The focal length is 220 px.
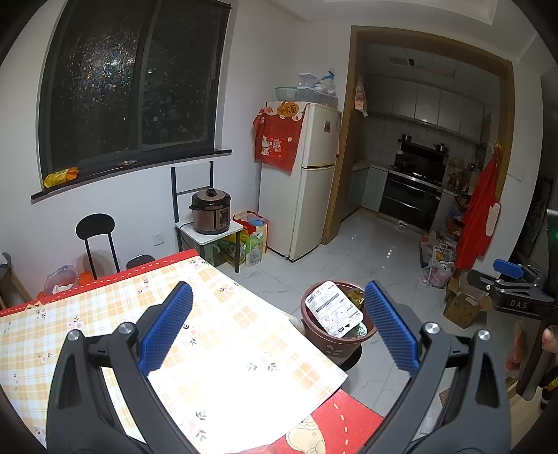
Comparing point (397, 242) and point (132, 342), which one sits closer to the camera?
point (132, 342)

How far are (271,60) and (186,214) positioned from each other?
5.257 ft

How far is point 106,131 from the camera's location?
949 mm

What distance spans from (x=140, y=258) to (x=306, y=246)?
4.766 ft

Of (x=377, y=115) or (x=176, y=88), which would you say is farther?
(x=377, y=115)

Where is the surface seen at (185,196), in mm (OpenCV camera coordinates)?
(-722, -212, 1527)

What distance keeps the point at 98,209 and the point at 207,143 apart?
1035mm

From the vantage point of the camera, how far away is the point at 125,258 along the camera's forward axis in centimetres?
126.1

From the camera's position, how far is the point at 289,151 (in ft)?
5.288

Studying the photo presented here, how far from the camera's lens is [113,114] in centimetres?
94.4

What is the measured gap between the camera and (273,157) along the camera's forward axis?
1.724 metres

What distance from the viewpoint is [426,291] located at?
1672 mm

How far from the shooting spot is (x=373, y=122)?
125.56 inches

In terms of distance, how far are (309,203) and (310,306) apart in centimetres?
126.6

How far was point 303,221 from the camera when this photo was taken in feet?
5.950

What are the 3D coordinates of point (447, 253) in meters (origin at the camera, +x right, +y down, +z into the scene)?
(1.804, 0.317, 1.780)

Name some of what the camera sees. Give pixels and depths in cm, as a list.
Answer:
- checked tablecloth [227, 349]: 41.0 cm

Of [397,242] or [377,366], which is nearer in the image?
[377,366]
